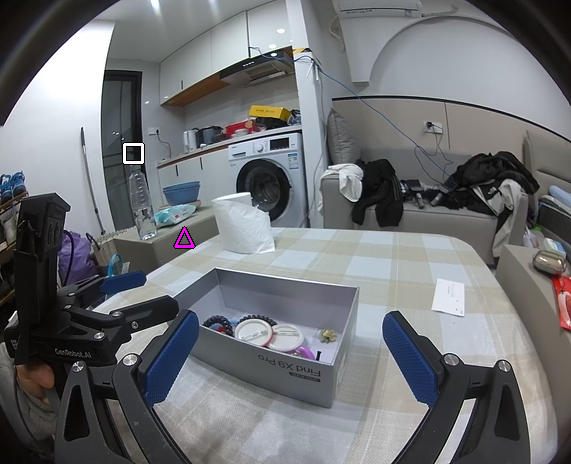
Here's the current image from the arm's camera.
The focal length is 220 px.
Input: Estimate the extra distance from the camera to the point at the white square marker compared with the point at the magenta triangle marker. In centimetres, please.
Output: 116.9 centimetres more distance.
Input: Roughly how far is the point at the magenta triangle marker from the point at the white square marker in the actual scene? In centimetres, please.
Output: They're about 206.3 centimetres apart.
